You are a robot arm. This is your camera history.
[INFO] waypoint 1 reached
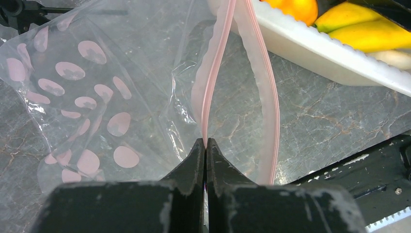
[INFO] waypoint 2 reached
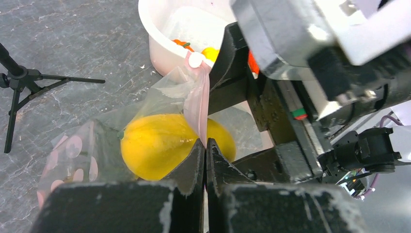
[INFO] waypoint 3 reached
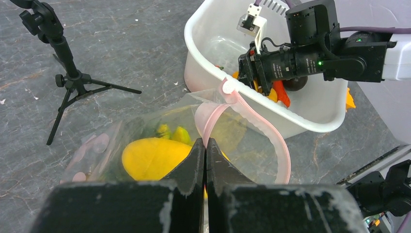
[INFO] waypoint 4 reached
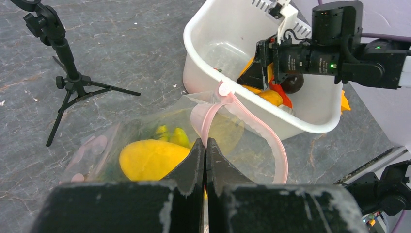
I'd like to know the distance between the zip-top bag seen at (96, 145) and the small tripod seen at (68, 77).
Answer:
Approx. 125 mm.
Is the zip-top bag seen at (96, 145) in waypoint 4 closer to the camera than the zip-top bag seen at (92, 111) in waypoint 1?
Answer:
No.
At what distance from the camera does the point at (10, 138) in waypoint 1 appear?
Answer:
Approx. 315 mm.
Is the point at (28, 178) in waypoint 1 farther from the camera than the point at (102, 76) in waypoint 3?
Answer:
No.
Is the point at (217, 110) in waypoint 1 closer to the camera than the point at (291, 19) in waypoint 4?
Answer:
Yes.
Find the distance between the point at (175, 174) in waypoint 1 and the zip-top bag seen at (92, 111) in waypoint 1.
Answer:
Approx. 286 mm.
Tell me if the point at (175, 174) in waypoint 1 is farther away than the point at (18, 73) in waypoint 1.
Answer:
No.
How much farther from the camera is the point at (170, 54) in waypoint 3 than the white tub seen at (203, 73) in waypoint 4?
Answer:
144 mm.
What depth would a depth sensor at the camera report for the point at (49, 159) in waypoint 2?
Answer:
Approx. 340 mm.
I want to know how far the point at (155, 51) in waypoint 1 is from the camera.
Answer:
Approx. 317 mm.
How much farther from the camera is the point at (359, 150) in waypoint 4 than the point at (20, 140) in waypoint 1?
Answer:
275 mm.
